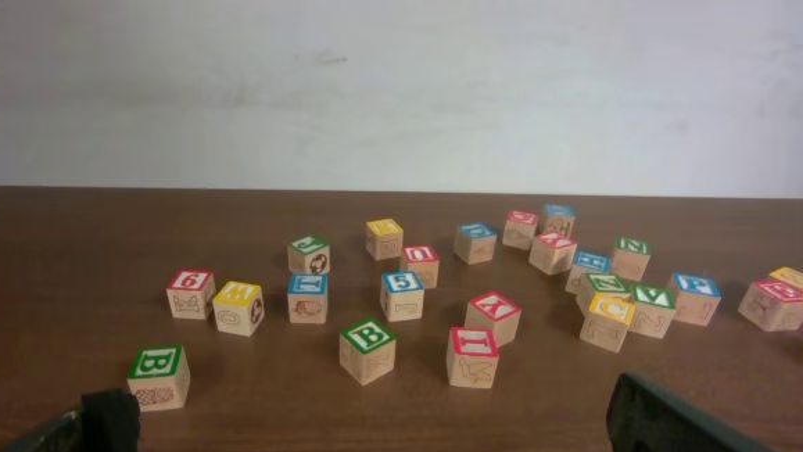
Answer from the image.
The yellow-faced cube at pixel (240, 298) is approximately 1.6 inches in width.
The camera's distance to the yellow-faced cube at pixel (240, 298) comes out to 14.1 inches.
